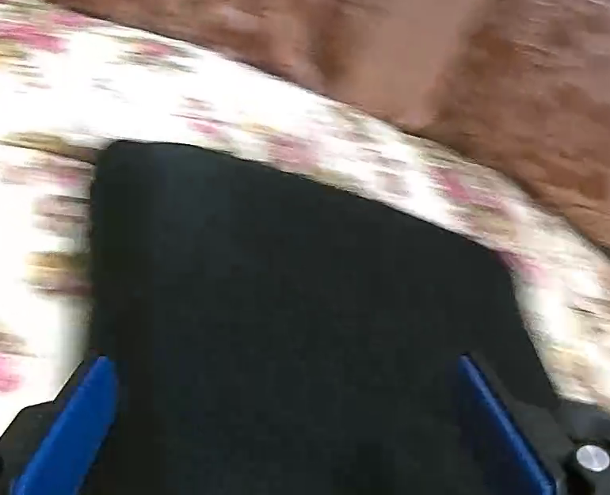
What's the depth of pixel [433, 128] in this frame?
approximately 69.4 cm
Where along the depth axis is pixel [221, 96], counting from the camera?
approximately 45.5 cm
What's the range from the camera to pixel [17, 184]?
approximately 24.9 cm
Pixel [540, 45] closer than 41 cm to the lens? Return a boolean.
false
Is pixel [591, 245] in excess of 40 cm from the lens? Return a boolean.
true
